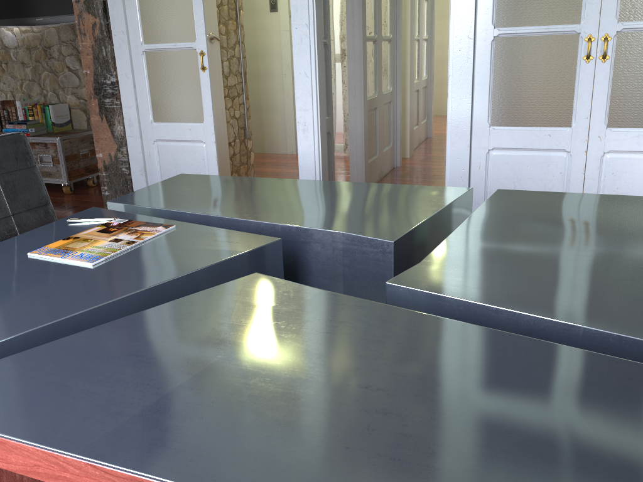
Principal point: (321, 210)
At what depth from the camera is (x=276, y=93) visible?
6.06m

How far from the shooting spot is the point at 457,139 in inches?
107

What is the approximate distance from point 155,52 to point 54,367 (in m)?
2.65

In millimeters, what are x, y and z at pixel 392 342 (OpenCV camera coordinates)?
(118, 219, 920)

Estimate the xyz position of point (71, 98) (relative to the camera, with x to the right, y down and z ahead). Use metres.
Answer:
(-2.27, -1.01, 5.05)

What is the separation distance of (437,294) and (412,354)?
23 cm

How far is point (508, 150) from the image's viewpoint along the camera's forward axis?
8.80 ft

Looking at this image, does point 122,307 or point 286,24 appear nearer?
point 122,307

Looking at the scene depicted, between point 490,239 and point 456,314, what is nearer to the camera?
point 456,314

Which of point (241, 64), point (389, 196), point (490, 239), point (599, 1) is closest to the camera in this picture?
point (490, 239)

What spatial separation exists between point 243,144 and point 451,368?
4.19m

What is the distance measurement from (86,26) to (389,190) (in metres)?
2.41

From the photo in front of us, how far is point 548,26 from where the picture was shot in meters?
2.47

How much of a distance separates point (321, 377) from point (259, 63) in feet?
18.2

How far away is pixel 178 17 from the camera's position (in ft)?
10.2

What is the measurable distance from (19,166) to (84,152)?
3321mm

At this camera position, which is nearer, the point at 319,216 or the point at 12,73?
the point at 319,216

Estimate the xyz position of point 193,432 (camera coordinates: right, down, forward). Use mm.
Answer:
(-166, 289, 721)

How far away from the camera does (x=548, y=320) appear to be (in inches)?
38.6

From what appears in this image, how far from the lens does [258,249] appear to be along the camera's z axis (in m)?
1.39

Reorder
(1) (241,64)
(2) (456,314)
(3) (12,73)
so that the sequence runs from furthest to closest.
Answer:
(3) (12,73) → (1) (241,64) → (2) (456,314)

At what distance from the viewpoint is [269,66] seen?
6.00 metres

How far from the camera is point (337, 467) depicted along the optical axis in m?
0.65
